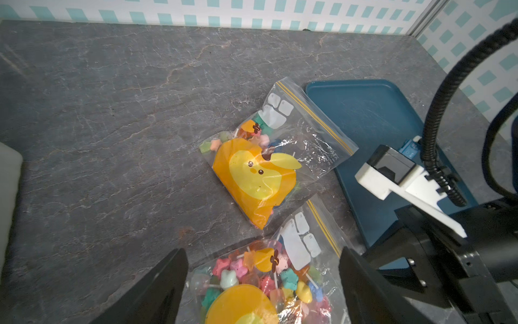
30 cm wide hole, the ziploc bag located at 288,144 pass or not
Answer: yes
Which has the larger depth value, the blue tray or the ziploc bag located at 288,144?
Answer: the blue tray
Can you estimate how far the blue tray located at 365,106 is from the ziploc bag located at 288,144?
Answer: 26.3 cm
